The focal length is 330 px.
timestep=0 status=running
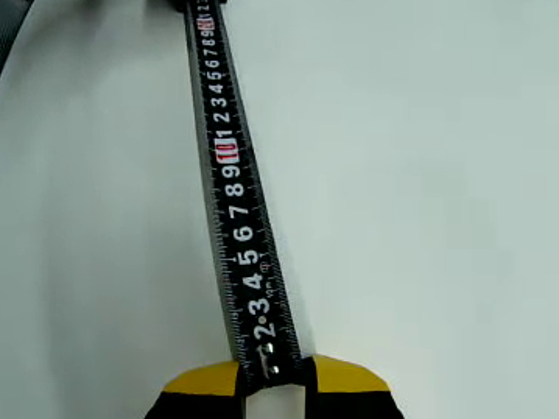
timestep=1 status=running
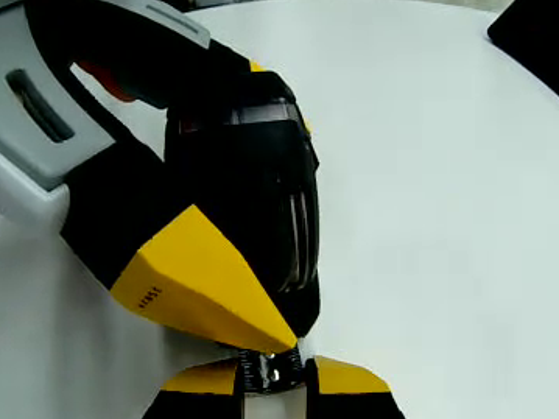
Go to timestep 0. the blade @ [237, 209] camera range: 0.130 m
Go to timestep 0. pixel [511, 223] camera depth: 0.145 m
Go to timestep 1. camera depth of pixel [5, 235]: 0.176 m
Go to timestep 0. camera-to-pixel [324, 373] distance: 0.094 m
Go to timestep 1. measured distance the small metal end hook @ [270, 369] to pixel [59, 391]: 0.111 m
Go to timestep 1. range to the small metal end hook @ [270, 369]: 0.108 m
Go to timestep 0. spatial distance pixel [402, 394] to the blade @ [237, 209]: 0.109 m
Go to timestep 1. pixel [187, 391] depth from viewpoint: 0.079 m
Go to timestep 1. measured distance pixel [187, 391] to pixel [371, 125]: 0.203 m
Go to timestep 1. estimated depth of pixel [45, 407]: 0.112 m
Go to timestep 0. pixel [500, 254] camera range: 0.140 m
